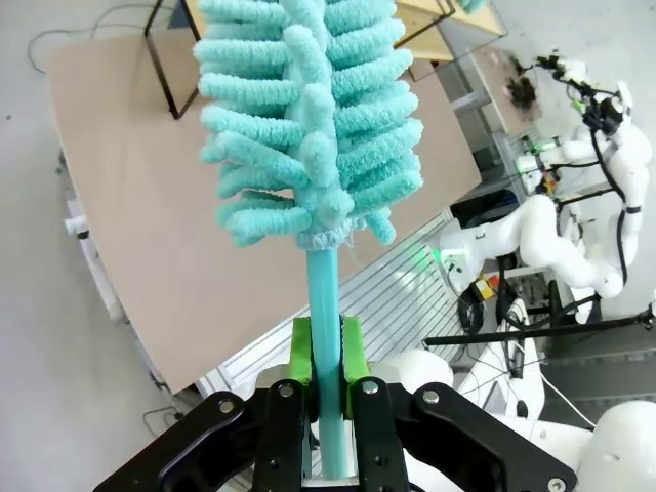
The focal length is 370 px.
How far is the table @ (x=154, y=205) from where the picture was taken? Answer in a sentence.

The camera sees the table @ (x=154, y=205) at a depth of 0.533 m.

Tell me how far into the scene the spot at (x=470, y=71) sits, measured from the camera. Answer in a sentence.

The depth of the spot at (x=470, y=71) is 3.453 m.

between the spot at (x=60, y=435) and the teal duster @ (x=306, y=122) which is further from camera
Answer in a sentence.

In this photo, of the spot at (x=60, y=435) and the teal duster @ (x=306, y=122), the more distant one is the spot at (x=60, y=435).

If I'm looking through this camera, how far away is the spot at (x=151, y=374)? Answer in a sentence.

From the viewpoint of this photo, the spot at (x=151, y=374) is 1.235 m away.

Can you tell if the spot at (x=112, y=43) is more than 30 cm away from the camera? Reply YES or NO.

YES

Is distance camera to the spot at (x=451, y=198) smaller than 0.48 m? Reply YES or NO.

NO

